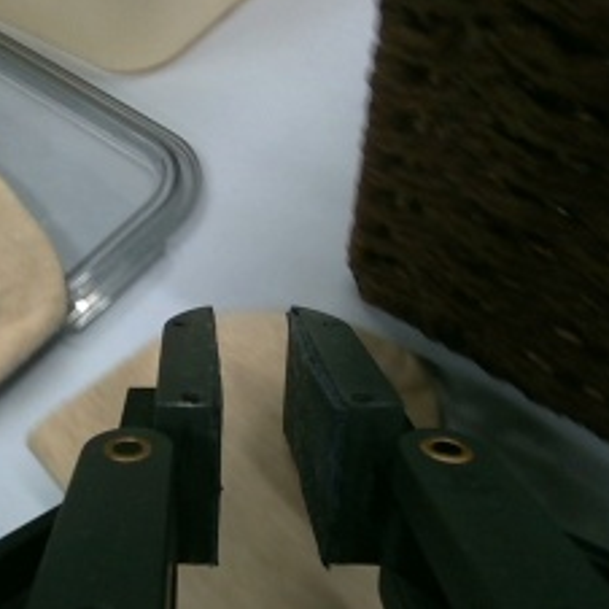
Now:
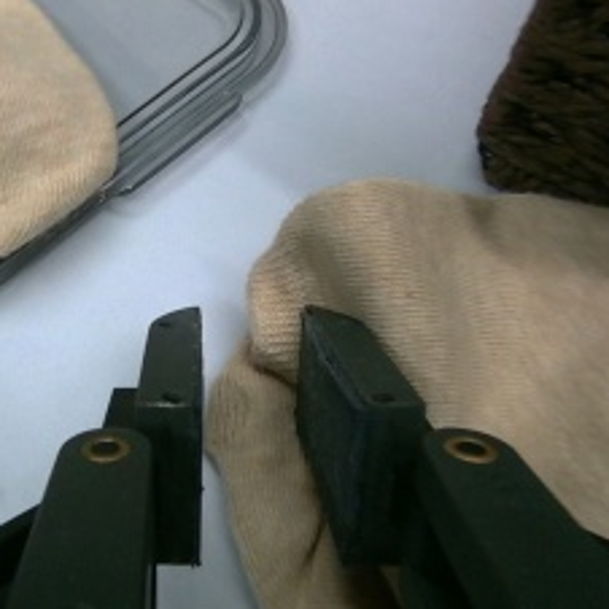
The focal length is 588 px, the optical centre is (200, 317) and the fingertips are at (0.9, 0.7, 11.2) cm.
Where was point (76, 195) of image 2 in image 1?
[35, 342]
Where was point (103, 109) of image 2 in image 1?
[54, 267]
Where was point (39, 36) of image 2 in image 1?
[3, 209]
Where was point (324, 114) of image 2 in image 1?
[234, 250]
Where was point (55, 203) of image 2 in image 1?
[18, 350]
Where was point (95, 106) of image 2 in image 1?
[48, 266]
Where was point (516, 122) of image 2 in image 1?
[373, 252]
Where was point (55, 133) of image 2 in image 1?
[16, 293]
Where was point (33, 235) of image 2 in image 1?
[1, 378]
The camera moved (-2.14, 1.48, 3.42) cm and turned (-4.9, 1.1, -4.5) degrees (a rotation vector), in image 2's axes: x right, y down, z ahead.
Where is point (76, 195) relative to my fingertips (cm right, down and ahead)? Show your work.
Match in image 1: (35, 342)
Lens distortion: small
Without the rotation = (35, 342) rotated by (4.9, -1.1, 4.5) degrees = (23, 278)
Disparity in y = 278 - 195 = 83 px
Pixels from centre = 278 - 317 = -39 px
Depth = (focal length * move down - pixels from centre * move ahead) / disparity = (588 * 1.48 - (-39) * 3.42) / 83 = (870.24 - (-133.38)) / 83 = 1003.62 / 83 = 12.1 cm
Right of the camera = (x - centre x) * depth / focal length = (76 - 200) * 12.1 / 588 = -2.6 cm
Down from the camera = (y - centre y) * depth / focal length = (195 - 317) * 12.1 / 588 = -2.5 cm
From the fingertips = (right, down, depth) - fingertips = (-2.6, -2.5, 12.1) - (0.9, 0.7, 11.2) = (-3.5, -3.2, 0.9) cm
Between the fingers? no
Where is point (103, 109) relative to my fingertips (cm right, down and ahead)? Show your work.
Match in image 1: (54, 267)
Lens distortion: small
Without the rotation = (54, 267) rotated by (4.9, -1.1, 4.5) degrees = (47, 204)
Disparity in y = 204 - 109 = 95 px
Pixels from centre = 204 - 317 = -113 px
Depth = (focal length * move down - pixels from centre * move ahead) / disparity = (588 * 1.48 - (-113) * 3.42) / 95 = (870.24 - (-386.46)) / 95 = 1256.7 / 95 = 13.2 cm
Right of the camera = (x - centre x) * depth / focal length = (103 - 200) * 13.2 / 588 = -2.2 cm
Down from the camera = (y - centre y) * depth / focal length = (109 - 317) * 13.2 / 588 = -4.7 cm
From the fingertips = (right, down, depth) - fingertips = (-2.2, -4.7, 13.2) - (0.9, 0.7, 11.2) = (-3.1, -5.4, 2.0) cm
Between the fingers? no
